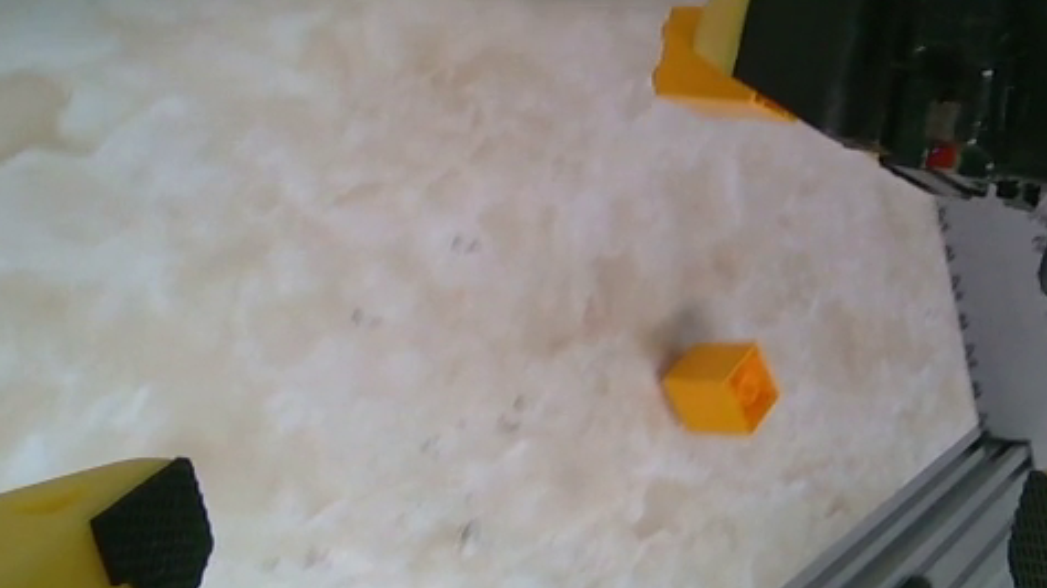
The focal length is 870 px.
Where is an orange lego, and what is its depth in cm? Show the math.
Pixel: (721, 392)
Edges: (663, 389), (776, 389)
Apparent size = 776 - 663 = 113 px
Real size ≈ 5.3 cm
Depth = focal length * real size / apparent size = 870 * 5.3 / 113 = 40.8 cm
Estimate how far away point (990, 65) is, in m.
0.204
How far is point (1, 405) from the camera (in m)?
0.236
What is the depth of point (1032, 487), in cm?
9.1
